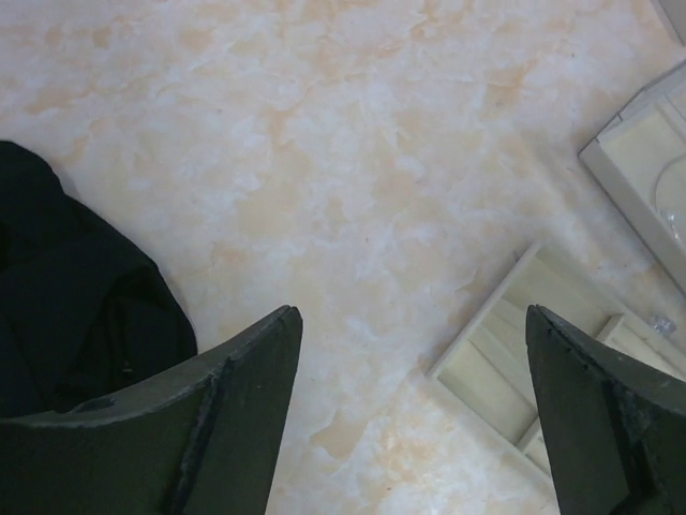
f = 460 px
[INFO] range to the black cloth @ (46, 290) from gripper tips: 252 millimetres
